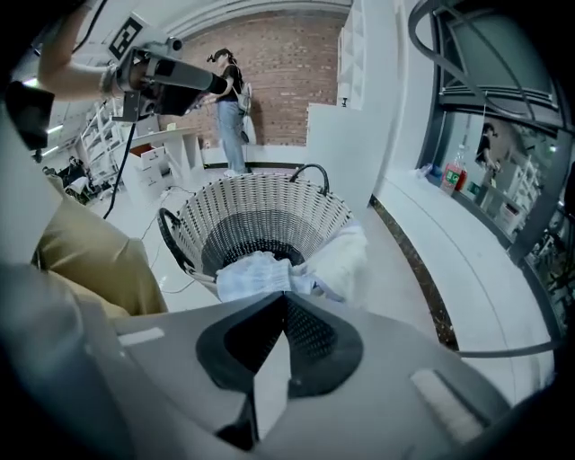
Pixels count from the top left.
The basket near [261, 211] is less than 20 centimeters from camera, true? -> no
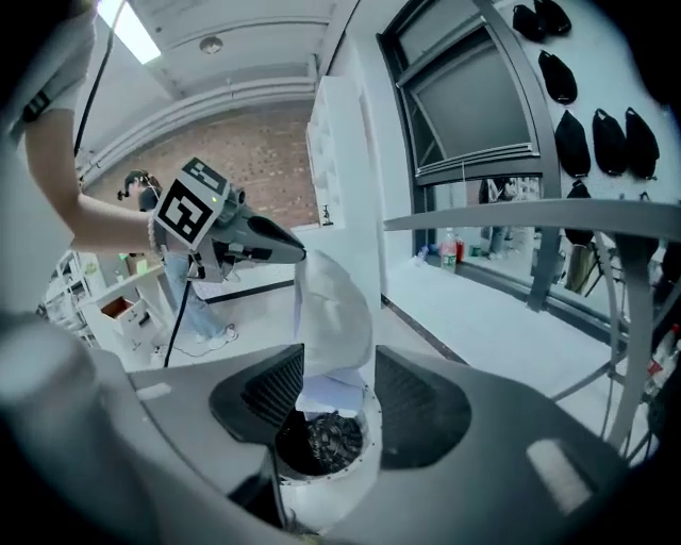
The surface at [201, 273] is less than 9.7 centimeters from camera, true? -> no
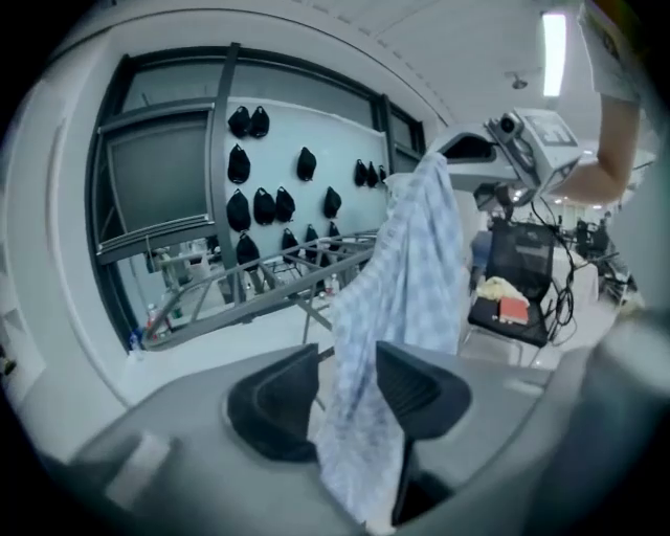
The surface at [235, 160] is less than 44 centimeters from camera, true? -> no
